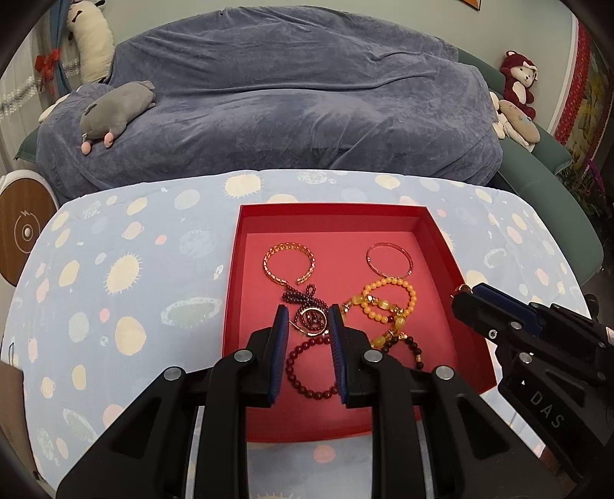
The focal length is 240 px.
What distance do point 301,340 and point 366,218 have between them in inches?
6.70

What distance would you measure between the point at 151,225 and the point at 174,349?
0.199 metres

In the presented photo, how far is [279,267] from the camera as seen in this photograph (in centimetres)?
27.0

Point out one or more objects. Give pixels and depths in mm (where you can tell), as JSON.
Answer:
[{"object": "grey plush animal", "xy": [115, 111]}, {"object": "dark red bead bracelet", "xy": [307, 368]}, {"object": "gold chain cuff", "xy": [290, 263]}, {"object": "thin rose-gold bangle", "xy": [388, 261]}, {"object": "blue-grey throw", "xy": [307, 99], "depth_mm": 787}, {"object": "small gold hoop earring", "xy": [312, 321]}]

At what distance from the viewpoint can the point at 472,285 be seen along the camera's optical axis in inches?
10.56

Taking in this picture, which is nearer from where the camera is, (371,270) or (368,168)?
(371,270)

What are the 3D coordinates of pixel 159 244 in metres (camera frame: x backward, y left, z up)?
(-0.279, 0.203, 0.007)

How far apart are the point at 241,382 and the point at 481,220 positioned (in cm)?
47.2

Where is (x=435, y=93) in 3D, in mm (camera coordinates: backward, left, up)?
(-870, -648, 785)

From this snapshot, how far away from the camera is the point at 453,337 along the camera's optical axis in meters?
0.220

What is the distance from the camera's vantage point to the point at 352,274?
0.886 feet

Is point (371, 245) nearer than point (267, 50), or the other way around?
point (371, 245)

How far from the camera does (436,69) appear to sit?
33.82 inches

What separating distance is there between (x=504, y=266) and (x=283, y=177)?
410 millimetres

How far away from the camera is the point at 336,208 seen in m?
0.280

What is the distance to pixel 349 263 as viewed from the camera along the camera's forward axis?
0.920ft

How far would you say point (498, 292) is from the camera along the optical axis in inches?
4.43
